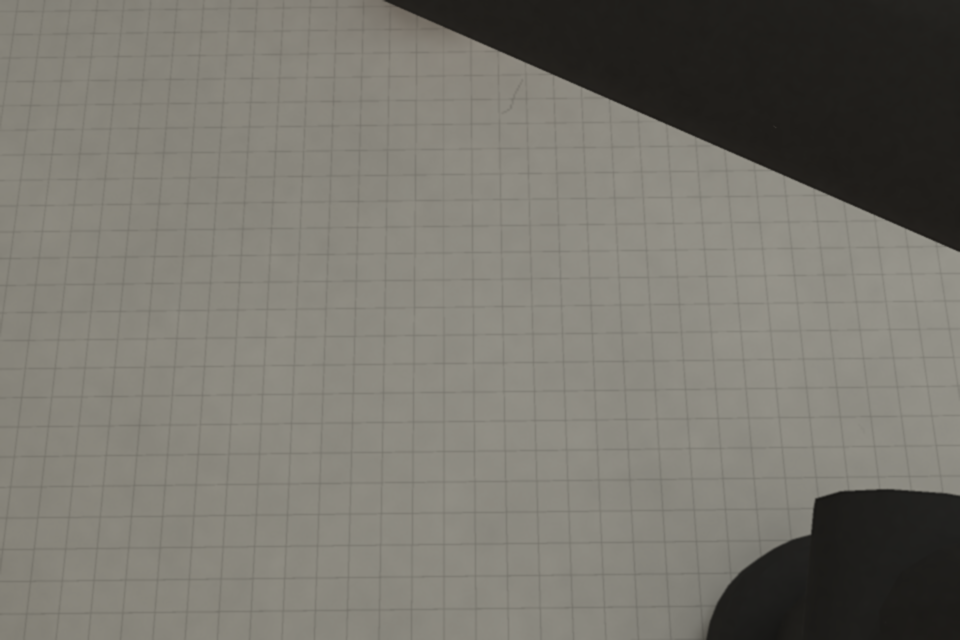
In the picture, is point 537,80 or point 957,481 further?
point 537,80

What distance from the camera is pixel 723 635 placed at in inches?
15.89

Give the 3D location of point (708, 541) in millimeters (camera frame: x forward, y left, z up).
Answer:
(446, -87, -85)

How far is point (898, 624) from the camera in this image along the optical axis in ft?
0.979

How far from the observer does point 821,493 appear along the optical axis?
0.452 meters

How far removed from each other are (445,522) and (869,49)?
13.31 inches

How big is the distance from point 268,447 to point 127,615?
0.266ft

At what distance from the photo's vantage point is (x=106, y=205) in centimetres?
49.5

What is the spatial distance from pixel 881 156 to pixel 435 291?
0.346 m

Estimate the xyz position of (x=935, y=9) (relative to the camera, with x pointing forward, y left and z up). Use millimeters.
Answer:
(130, -51, 35)

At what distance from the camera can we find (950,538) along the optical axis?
308 mm

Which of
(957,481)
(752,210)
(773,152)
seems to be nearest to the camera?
(773,152)

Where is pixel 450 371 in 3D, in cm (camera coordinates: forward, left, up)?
(47.0, 1.2, -2.1)

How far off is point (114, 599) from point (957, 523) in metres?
0.300

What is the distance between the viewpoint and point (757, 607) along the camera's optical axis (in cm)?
40.4

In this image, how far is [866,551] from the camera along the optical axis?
12.50 inches

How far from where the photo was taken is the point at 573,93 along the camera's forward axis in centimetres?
51.2

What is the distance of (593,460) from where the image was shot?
1.500 feet

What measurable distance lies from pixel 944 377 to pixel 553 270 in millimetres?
162

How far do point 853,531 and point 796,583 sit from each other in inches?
3.55

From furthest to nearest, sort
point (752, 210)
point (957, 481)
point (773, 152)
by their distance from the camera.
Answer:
point (752, 210)
point (957, 481)
point (773, 152)

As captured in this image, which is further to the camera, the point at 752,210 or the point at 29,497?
the point at 752,210
